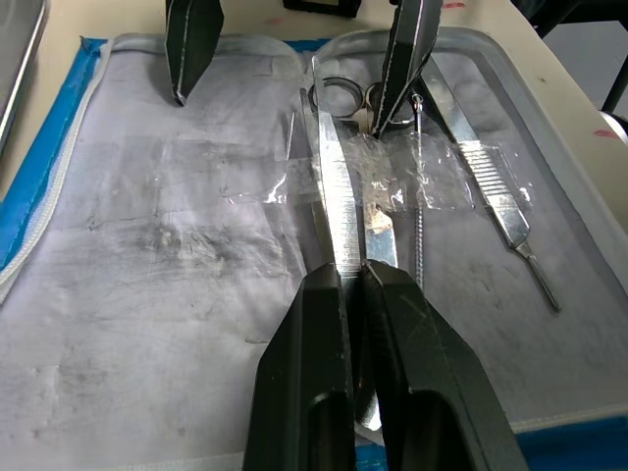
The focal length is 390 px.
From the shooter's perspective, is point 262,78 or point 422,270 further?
point 262,78

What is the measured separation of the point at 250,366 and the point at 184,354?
16 mm

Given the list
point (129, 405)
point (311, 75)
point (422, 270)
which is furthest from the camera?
point (311, 75)

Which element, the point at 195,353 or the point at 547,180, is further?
the point at 547,180

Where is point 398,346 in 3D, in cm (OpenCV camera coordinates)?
(1.4, 1.9, 6.4)

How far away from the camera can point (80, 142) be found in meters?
0.12

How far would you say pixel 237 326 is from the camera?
0.315 ft

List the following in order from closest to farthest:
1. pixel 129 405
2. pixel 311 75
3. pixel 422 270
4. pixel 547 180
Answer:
pixel 129 405, pixel 422 270, pixel 547 180, pixel 311 75

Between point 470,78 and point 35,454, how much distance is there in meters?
0.18

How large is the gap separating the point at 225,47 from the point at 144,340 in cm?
12.5

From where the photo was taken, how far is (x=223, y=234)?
110 millimetres

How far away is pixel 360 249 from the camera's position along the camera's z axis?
0.353ft

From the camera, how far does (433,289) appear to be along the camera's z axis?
10.6 centimetres

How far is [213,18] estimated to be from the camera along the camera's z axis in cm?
15.8

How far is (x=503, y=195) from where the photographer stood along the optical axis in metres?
0.13

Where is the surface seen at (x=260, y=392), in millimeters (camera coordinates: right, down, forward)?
(-9, 25, 61)

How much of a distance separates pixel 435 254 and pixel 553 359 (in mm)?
40

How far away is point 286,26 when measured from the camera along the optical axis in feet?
0.60

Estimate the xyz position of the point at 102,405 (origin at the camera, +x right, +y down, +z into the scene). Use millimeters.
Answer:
(-46, 38, 83)

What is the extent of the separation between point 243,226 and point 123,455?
0.06 meters

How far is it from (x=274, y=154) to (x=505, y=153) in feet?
0.27

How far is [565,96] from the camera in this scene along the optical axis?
6.45 inches

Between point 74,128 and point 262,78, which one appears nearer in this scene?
point 74,128
